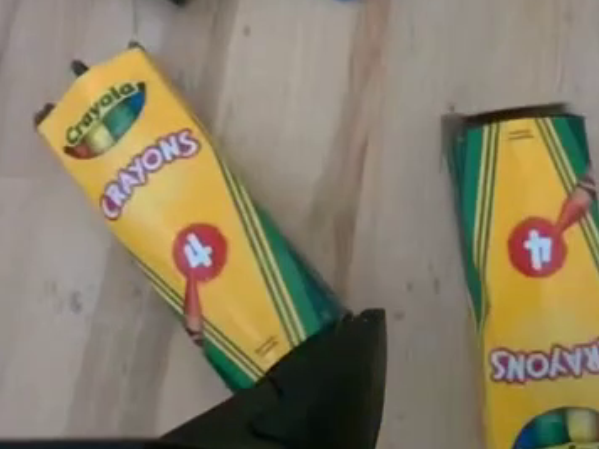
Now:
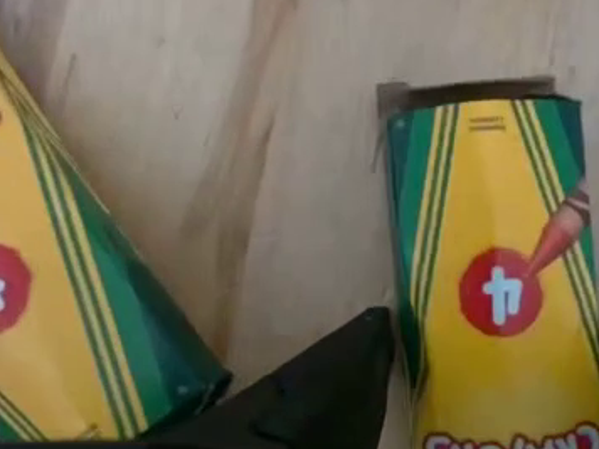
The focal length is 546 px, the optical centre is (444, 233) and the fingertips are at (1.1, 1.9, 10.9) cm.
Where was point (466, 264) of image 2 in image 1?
[511, 229]
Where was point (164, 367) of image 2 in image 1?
[313, 301]
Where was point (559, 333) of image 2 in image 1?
[580, 274]
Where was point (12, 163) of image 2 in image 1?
[210, 174]
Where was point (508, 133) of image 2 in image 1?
[535, 140]
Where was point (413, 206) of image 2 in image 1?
[472, 193]
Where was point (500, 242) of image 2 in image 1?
[534, 213]
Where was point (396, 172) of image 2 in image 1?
[459, 171]
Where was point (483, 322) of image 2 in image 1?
[526, 268]
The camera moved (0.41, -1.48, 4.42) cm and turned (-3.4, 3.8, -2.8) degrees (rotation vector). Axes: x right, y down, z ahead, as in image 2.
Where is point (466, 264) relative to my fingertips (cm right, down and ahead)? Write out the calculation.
In image 1: (511, 229)
Lens distortion: small
With the camera's turn undone = (511, 229) rotated by (3.4, -3.8, 2.8) degrees = (475, 199)
Shift in y = 199 − 264 = -65 px
Pixels from centre = 199 − 233 = -34 px
Depth = (focal length × move down − pixels from centre × move ahead) ÷ shift = (546 × (-1.48) − (-34) × 4.42) ÷ (-65) = (-808.08 − (-150.28)) ÷ (-65) = -657.8 ÷ (-65) = 10.1 cm
Right of the camera = (x − centre x) × depth ÷ focal length = (466 − 444) × 10.1 ÷ 546 = 0.4 cm
Down from the camera = (y − centre y) × depth ÷ focal length = (264 − 233) × 10.1 ÷ 546 = 0.6 cm
Offset = (right, down, depth) − fingertips = (0.4, 0.6, 10.1) − (1.1, 1.9, 10.9) = (-0.7, -1.3, -0.8) cm
Between the fingers? maybe
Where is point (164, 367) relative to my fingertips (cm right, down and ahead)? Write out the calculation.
In image 1: (313, 301)
Lens distortion: small
With the camera's turn undone = (313, 301) rotated by (3.4, -3.8, 2.8) degrees = (272, 262)
Shift in x = 272 − 164 = 108 px
Pixels from centre = 272 − 444 = -172 px
Depth = (focal length × move right − pixels from centre × move ahead) ÷ shift = (546 × 0.41 − (-172) × 4.42) ÷ 108 = (223.86 − (-760.24)) ÷ 108 = 984.1 ÷ 108 = 9.1 cm
Right of the camera = (x − centre x) × depth ÷ focal length = (164 − 444) × 9.1 ÷ 546 = -4.7 cm
Down from the camera = (y − centre y) × depth ÷ focal length = (367 − 233) × 9.1 ÷ 546 = 2.2 cm
Offset = (right, down, depth) − fingertips = (-4.7, 2.2, 9.1) − (1.1, 1.9, 10.9) = (-5.8, 0.3, -1.8) cm
Between the fingers? no
